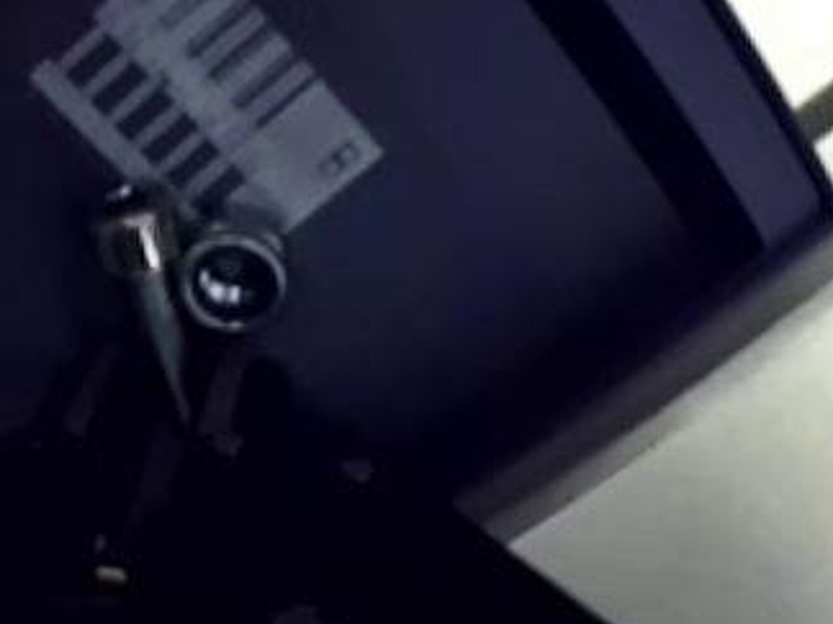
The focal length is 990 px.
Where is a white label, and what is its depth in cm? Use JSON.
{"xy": [186, 91], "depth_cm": 15.8}
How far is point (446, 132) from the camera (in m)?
0.164
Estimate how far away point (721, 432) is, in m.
0.193
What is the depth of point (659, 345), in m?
0.163
